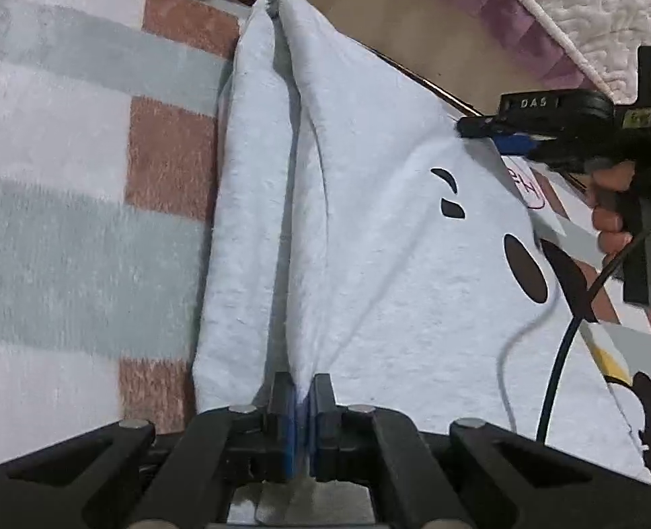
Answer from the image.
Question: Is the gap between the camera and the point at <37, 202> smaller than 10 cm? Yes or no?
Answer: No.

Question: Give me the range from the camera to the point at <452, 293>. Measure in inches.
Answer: ~8.7 in.

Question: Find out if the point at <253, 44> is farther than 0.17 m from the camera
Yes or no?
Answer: Yes.

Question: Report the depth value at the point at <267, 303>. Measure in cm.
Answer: ~16.9 cm.

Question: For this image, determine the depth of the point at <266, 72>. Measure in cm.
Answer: ~24.3 cm.

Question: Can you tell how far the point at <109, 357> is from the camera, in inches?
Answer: ~5.7 in.

